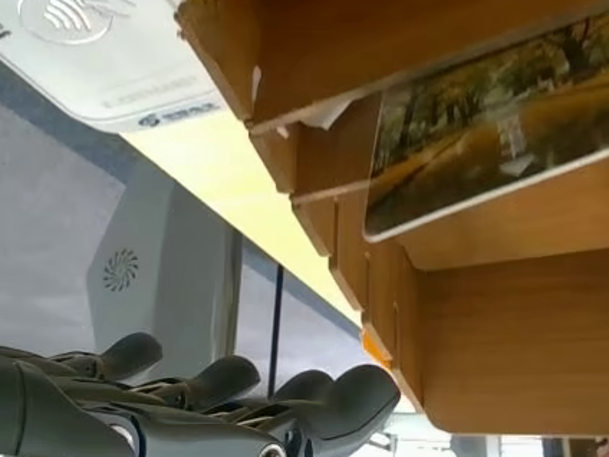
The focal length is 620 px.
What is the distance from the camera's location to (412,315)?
236 millimetres

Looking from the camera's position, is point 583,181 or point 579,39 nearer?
point 579,39

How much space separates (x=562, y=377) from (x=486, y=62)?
0.12 m

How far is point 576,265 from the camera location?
225mm

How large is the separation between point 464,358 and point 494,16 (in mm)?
132

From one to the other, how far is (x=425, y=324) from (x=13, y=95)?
1565 mm

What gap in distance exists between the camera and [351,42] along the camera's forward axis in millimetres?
149

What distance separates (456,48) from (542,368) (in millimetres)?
126

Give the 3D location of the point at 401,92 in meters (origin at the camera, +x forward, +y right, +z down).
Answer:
(0.141, 0.020, -0.030)

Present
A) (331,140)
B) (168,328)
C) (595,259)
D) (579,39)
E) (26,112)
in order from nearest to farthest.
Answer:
(579,39)
(331,140)
(595,259)
(168,328)
(26,112)

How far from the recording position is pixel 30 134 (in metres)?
1.70

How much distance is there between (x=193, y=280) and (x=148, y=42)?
1.06 m

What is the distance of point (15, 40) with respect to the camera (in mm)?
201

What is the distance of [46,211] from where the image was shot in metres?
2.15

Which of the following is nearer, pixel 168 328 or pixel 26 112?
pixel 168 328

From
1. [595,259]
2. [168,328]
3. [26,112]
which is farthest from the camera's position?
[26,112]

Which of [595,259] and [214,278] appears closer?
[595,259]

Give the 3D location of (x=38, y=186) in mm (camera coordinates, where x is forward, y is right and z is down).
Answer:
(1974, -895, -144)

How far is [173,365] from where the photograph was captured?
3.741 ft

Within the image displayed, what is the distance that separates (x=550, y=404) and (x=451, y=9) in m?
0.13

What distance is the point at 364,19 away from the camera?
0.492ft

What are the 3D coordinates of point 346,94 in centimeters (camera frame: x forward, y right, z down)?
(14.5, 0.9, -3.1)

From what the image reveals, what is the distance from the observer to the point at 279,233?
1.359ft
